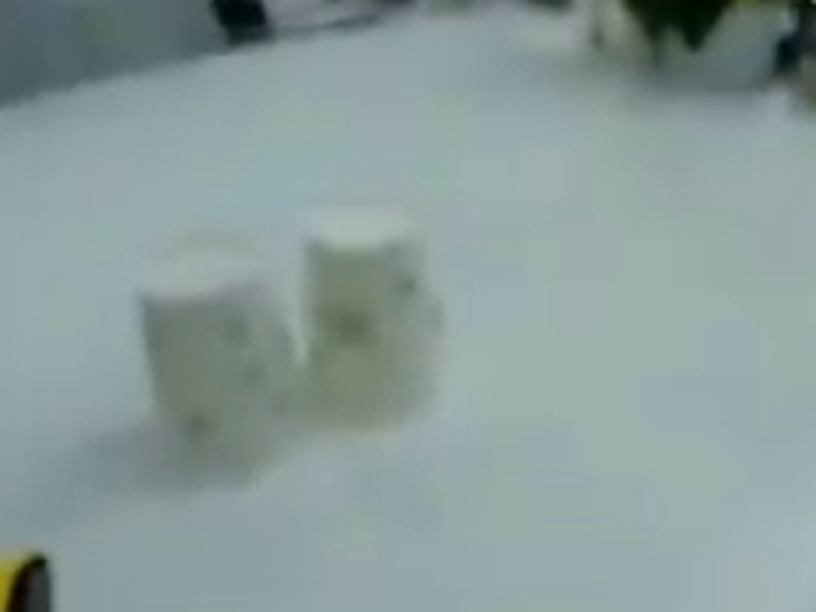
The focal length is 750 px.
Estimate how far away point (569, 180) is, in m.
0.567
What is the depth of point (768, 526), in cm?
25.0
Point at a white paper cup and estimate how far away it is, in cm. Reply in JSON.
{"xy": [369, 309], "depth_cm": 29.7}
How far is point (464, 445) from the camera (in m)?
0.303
